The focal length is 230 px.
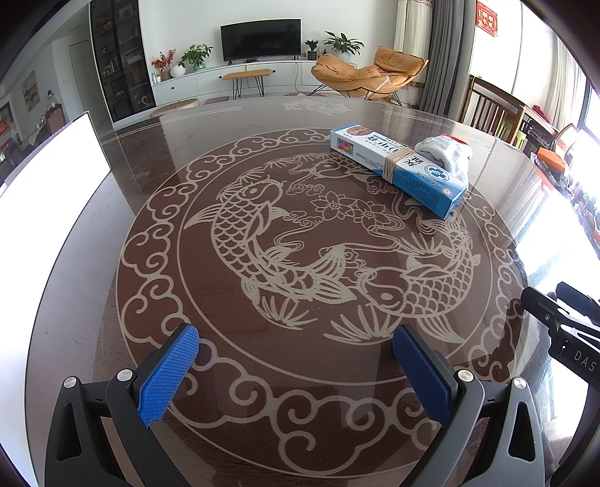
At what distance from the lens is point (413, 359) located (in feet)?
0.275

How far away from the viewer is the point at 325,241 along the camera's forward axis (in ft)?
0.502

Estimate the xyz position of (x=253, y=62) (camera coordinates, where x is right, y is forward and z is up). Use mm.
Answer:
(-440, 1810, 2153)

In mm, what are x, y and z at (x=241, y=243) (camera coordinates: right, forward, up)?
(-35, 152, 11)

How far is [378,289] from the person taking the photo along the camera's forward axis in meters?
0.131

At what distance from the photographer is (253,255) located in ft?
0.480

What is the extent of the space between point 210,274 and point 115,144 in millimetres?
411

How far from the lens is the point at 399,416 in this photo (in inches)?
3.44

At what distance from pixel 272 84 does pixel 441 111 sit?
6.175 feet

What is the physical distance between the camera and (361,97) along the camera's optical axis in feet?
4.342

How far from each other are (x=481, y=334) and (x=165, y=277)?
213 mm

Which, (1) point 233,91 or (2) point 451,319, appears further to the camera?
(1) point 233,91

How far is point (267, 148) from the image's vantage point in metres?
0.233

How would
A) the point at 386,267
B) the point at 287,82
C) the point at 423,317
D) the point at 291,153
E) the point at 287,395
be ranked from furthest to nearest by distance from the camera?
1. the point at 287,82
2. the point at 291,153
3. the point at 386,267
4. the point at 423,317
5. the point at 287,395

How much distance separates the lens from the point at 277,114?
306 millimetres

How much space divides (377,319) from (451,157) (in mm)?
173

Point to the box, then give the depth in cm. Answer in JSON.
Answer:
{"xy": [397, 165], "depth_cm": 17.2}
